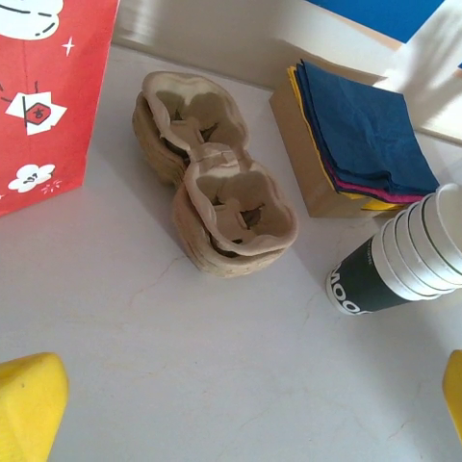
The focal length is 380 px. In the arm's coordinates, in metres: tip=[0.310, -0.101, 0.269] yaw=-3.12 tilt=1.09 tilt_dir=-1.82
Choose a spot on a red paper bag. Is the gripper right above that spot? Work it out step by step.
Red paper bag: pixel (23, 62)
Where the gripper would land: (104, 440)
Offset right in the image ≈ -0.103 m
Offset up in the image ≈ 0.174 m
Image right, in the arm's axes = (cos(yaw), sin(yaw)) = (cos(-3.12), sin(-3.12)) = (-1.000, -0.022)
Image up, in the arm's axes = (-sin(yaw), cos(yaw)) = (0.022, -1.000)
Move = offset right * image right + offset up * image up = -0.103 * (-1.000, -0.022) + 0.174 * (0.022, -1.000) = (0.107, -0.172) m
Goal = tip + move = (0.310, -0.101) + (0.107, -0.172) = (0.417, -0.273) m
Length of the move = sqrt(0.107^2 + (-0.172)^2) = 0.203 m
Lined up (within 0.02 m)? 0.203 >= 0.02, so no
